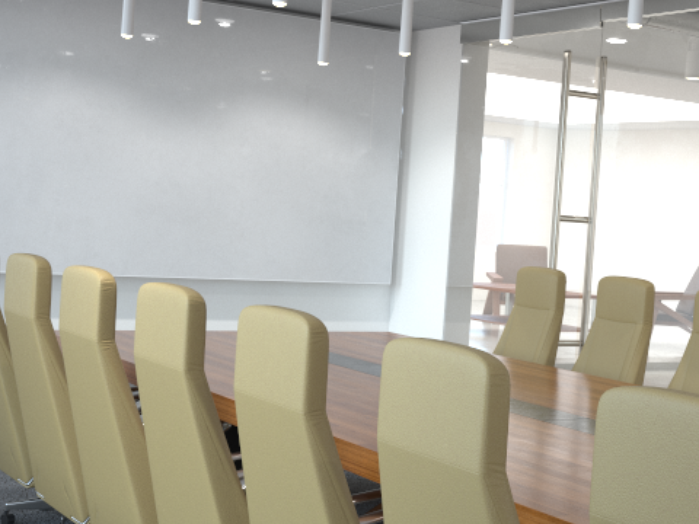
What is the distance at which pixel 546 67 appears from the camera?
35.8ft

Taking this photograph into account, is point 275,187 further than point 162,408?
Yes

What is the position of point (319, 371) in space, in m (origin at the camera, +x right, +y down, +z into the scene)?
(-0.08, 0.29, 3.47)

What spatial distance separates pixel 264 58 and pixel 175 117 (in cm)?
103

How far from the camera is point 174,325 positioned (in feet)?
13.8

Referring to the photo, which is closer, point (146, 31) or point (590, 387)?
point (590, 387)

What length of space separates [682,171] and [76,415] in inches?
223

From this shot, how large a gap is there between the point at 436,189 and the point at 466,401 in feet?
31.7

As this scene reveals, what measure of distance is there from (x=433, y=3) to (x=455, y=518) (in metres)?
8.68

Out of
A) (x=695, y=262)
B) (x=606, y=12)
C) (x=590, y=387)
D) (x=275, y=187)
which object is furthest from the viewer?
(x=275, y=187)

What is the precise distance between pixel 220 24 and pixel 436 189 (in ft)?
8.36

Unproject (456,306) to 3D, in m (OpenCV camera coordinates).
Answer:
(1.00, 0.41, 11.97)

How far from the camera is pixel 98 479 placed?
520 cm

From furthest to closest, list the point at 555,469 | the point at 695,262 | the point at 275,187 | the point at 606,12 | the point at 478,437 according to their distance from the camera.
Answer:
the point at 275,187 → the point at 606,12 → the point at 695,262 → the point at 555,469 → the point at 478,437

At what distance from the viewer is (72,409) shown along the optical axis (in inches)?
209

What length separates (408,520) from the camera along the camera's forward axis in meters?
3.06

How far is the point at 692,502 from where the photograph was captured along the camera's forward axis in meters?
2.20

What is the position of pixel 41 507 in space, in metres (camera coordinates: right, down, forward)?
(-1.54, 1.23, 6.66)

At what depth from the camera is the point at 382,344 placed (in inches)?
306

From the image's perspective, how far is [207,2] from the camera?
11.6 metres

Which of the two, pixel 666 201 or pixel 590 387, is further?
pixel 666 201

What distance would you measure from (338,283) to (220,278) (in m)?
1.37

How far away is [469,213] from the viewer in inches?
466
